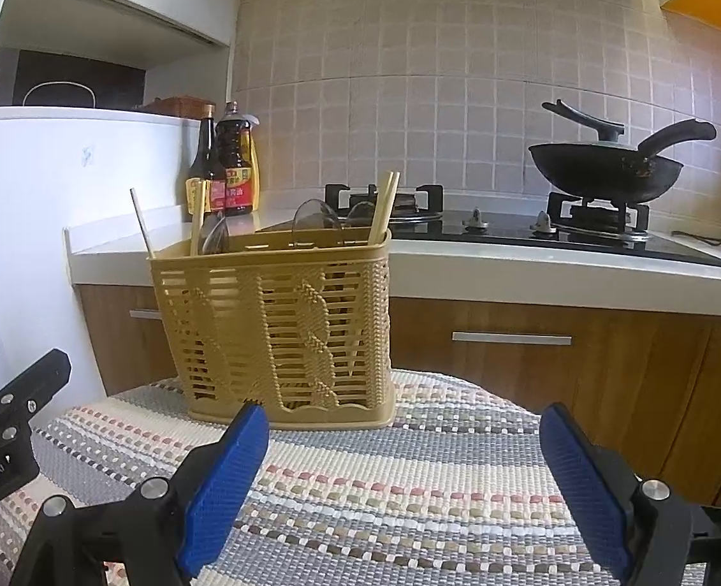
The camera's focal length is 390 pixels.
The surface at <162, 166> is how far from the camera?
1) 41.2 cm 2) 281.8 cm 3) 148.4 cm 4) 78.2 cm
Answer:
4) 78.2 cm
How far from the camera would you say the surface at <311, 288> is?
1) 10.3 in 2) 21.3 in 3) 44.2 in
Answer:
1) 10.3 in
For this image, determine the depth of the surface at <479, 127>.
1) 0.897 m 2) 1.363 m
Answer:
1) 0.897 m
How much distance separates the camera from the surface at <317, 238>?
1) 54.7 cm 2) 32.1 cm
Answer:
2) 32.1 cm
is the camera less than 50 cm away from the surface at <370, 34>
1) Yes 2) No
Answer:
2) No
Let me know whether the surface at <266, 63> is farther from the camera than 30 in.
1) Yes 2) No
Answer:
1) Yes
